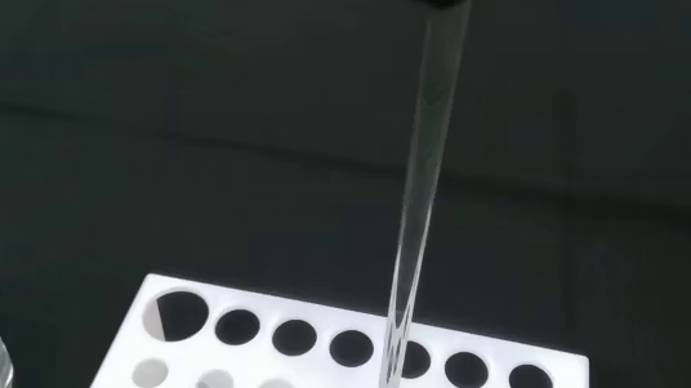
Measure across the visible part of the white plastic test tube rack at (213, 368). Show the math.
Real span ≈ 23.0 cm
Edge pixels: (103, 362), (587, 362)
Apparent span = 587 − 103 = 484 px
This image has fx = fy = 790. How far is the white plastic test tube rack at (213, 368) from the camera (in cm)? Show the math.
Distance from the camera = focal length × real span ÷ apparent span = 790 × 23.0 ÷ 484 = 37.5 cm
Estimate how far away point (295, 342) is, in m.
0.394
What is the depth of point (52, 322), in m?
0.478
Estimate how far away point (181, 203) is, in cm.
55.4
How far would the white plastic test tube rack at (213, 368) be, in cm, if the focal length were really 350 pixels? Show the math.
Distance from the camera = focal length × real span ÷ apparent span = 350 × 23.0 ÷ 484 = 16.6 cm
